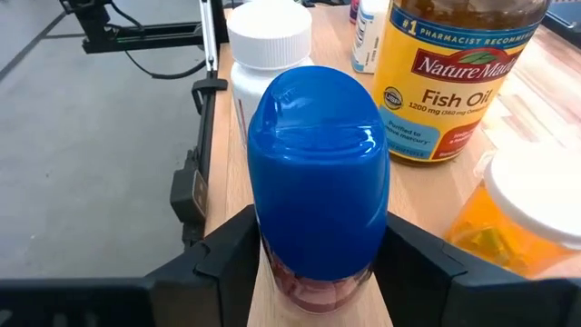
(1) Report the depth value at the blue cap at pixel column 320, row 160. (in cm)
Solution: 6.7 cm
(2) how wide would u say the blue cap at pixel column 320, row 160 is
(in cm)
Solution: 3.5 cm
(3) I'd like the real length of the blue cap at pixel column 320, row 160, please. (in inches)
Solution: 2.4 in
